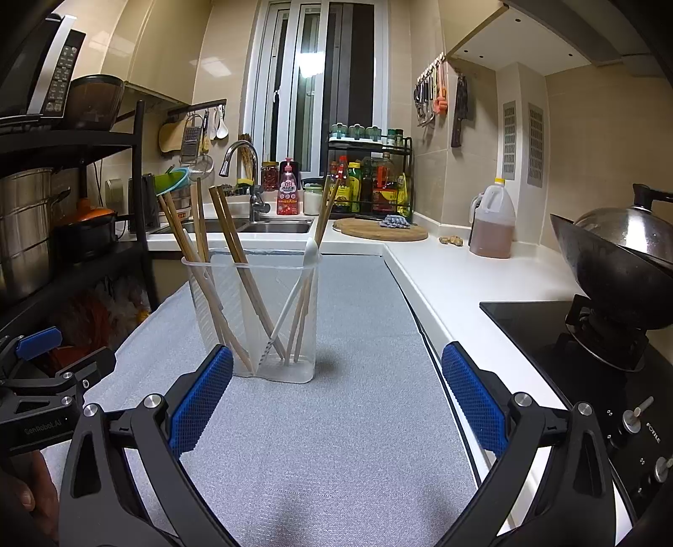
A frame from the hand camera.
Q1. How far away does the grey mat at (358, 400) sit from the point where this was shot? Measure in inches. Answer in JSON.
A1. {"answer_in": 10.7}

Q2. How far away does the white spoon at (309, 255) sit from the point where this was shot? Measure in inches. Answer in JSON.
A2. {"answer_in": 9.6}

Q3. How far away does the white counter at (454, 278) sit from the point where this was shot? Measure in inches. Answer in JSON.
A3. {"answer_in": 19.9}

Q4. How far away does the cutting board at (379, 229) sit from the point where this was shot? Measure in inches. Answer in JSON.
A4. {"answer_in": 33.5}

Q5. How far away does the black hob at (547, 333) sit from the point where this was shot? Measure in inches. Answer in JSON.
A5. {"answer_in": 11.4}

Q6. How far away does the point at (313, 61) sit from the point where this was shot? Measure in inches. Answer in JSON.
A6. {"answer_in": 42.0}

